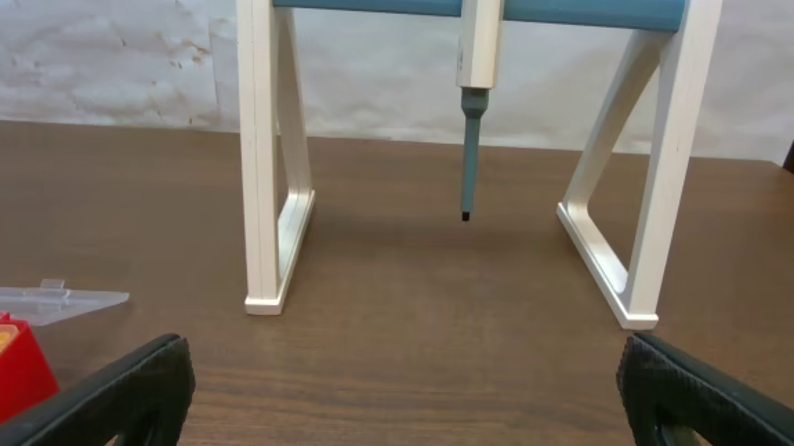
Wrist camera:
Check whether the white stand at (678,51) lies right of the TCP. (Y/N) Y
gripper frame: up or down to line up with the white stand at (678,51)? up
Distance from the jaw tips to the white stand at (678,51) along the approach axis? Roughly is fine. approx. 22 cm
